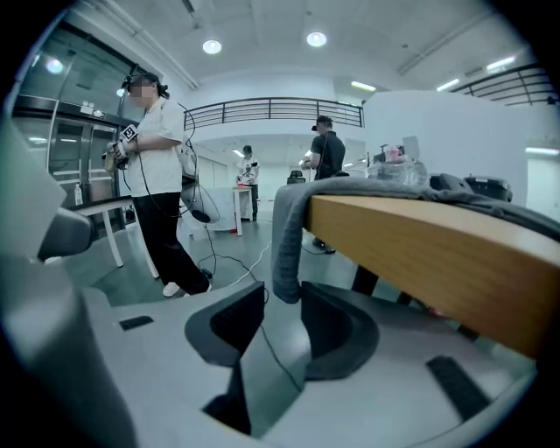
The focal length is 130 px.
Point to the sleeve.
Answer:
(290, 227)

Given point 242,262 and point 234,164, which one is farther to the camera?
point 234,164

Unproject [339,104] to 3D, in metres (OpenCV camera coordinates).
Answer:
(1.906, -3.772, 3.327)

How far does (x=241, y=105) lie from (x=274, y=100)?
107.4 centimetres

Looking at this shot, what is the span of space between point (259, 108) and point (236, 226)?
383.6 cm

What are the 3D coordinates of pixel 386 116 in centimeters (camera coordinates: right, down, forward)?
(265.0, -260.0, 231.1)

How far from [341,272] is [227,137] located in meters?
4.57

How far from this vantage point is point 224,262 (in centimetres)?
127.5

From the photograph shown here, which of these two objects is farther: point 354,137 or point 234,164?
point 234,164

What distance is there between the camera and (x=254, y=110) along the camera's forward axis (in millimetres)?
3429

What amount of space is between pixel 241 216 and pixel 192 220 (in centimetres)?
111.7

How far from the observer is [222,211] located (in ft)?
6.28

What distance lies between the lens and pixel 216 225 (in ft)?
6.63

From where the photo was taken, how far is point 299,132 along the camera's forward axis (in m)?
3.50

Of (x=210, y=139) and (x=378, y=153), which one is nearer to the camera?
(x=378, y=153)

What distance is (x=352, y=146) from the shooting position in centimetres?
407.2

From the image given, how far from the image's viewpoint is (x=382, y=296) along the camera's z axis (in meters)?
0.77

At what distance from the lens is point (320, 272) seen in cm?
114.2
